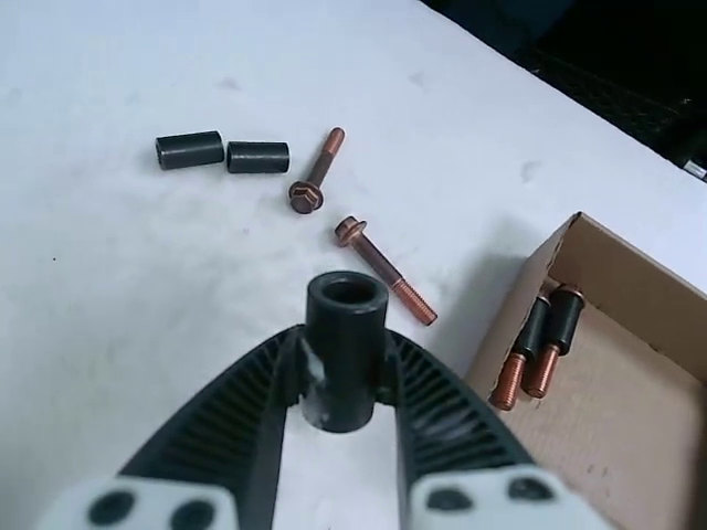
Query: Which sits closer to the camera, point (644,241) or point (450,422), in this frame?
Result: point (450,422)
